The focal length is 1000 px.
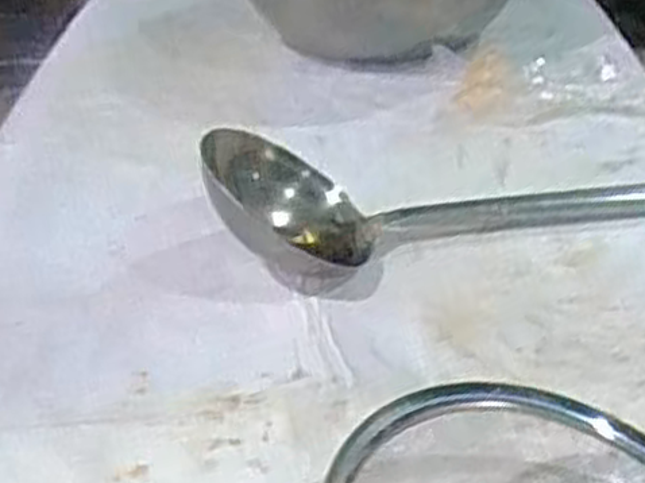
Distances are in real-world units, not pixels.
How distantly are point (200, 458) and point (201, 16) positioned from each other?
27.25 inches

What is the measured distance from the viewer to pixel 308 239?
69.2 centimetres

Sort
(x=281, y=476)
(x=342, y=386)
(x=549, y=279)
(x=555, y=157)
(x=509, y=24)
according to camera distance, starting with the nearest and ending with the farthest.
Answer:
(x=281, y=476), (x=342, y=386), (x=549, y=279), (x=555, y=157), (x=509, y=24)

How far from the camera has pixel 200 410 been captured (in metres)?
0.555

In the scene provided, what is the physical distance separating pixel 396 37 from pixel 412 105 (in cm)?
8.5

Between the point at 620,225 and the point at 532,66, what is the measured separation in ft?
0.785

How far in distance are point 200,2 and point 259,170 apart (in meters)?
0.539

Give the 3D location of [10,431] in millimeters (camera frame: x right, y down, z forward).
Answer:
(-170, 104, 554)

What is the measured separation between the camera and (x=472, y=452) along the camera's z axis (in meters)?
0.515

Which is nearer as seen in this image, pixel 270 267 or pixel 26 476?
pixel 26 476

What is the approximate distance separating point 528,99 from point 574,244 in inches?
8.92

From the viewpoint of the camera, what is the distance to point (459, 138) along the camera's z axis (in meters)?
0.838

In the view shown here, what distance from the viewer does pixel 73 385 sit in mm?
582

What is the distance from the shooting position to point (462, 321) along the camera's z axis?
24.08 inches

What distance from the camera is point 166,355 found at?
59.9 cm

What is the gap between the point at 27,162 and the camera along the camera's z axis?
2.799 ft

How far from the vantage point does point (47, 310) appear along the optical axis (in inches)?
25.66

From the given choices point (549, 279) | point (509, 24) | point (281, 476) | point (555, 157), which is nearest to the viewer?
point (281, 476)

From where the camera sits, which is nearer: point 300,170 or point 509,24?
point 300,170

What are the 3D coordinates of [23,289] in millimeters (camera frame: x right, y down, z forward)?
(-197, 32, 673)

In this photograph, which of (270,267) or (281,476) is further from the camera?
(270,267)

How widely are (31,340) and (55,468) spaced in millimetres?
118

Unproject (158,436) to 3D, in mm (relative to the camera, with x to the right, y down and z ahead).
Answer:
(-88, 105, 539)
